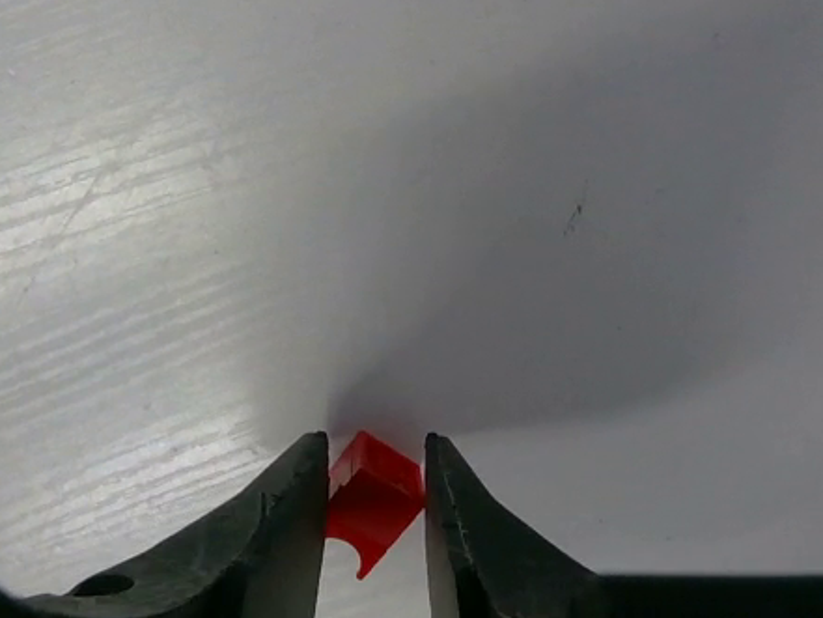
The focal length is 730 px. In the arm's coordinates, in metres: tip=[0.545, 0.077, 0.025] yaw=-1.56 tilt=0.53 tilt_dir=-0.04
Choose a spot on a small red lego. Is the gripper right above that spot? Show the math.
Small red lego: pixel (374, 493)
Spot straight below the gripper: (375, 452)
Offset right in the picture: about 0.000 m
Offset up in the picture: about -0.005 m
Picture right, in the arm's axes = (cos(yaw), sin(yaw)) = (cos(-1.56), sin(-1.56)) = (0.011, -1.000)
Picture up, in the arm's axes = (-sin(yaw), cos(yaw)) = (1.000, 0.011)
Move = offset right * picture right + offset up * picture up = 0.000 * (0.011, -1.000) + (-0.005) * (1.000, 0.011) = (-0.005, 0.000) m
Goal = tip + move = (0.545, 0.077) + (-0.005, 0.000) = (0.540, 0.077) m
Distance to move = sqrt((-0.005)^2 + 0.000^2) = 0.005 m
Lined up (within 0.02 m)? 0.005 < 0.02, so yes
